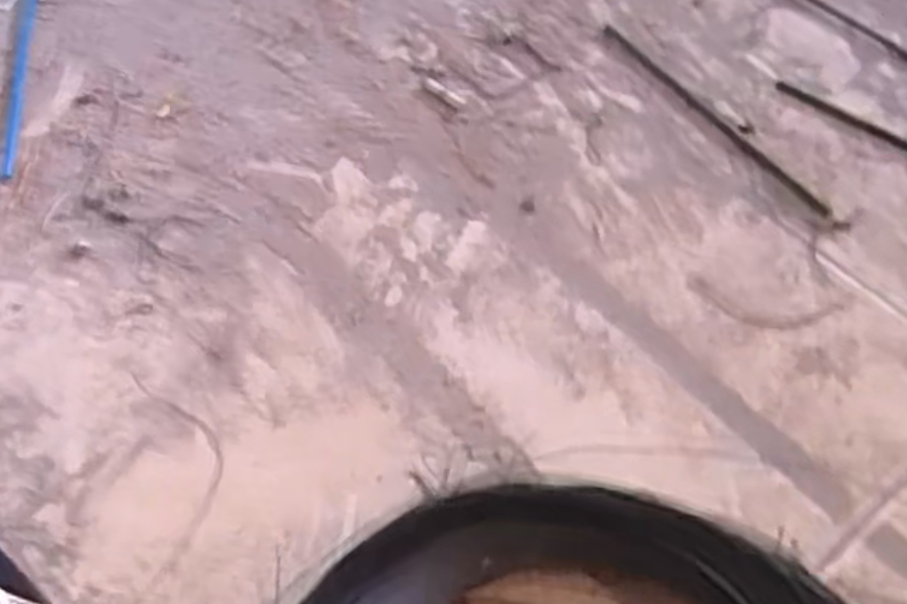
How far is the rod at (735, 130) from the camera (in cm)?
70.2
